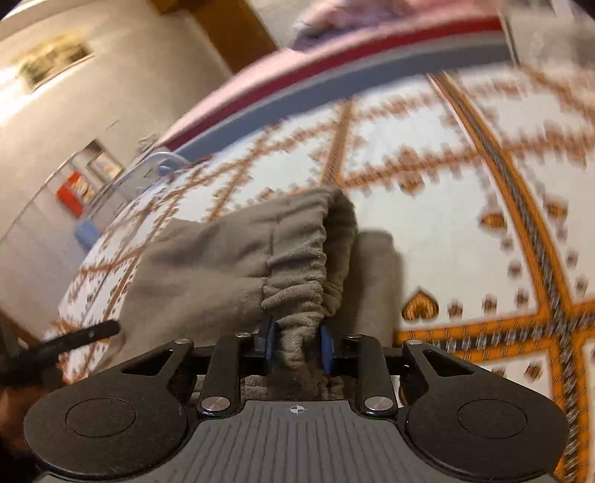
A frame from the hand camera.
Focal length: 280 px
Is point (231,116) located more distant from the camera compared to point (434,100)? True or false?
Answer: True
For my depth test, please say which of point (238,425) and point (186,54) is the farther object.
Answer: Point (186,54)
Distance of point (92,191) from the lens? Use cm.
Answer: 189.3 cm
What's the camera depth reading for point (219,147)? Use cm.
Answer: 126.7 cm
